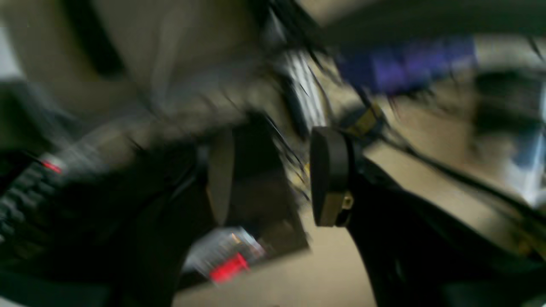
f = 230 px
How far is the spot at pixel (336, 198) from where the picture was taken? 8.5 centimeters.
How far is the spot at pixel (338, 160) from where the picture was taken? 8.4 centimeters.
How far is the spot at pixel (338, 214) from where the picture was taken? 8.9 centimeters.
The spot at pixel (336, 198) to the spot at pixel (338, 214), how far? 0.8 centimeters.
